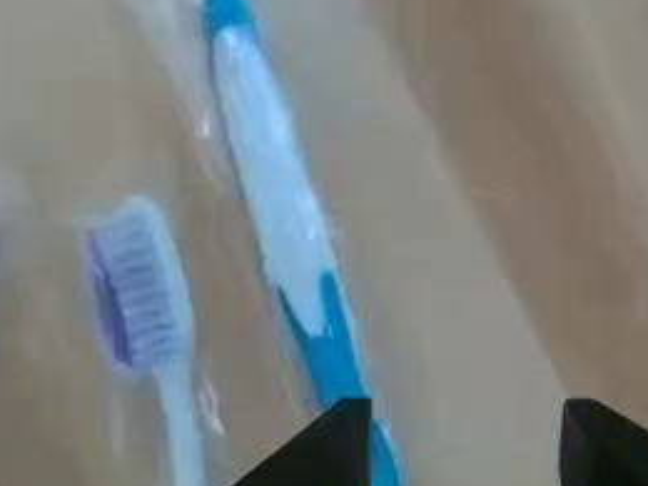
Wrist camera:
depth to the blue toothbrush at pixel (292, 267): 16.0 centimeters
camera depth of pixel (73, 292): 15.4 centimeters
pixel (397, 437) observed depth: 17.2 centimeters
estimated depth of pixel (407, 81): 17.3 centimeters
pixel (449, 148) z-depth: 17.5 centimeters
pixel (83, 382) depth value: 15.4 centimeters
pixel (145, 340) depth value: 15.7 centimeters
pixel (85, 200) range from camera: 15.5 centimeters
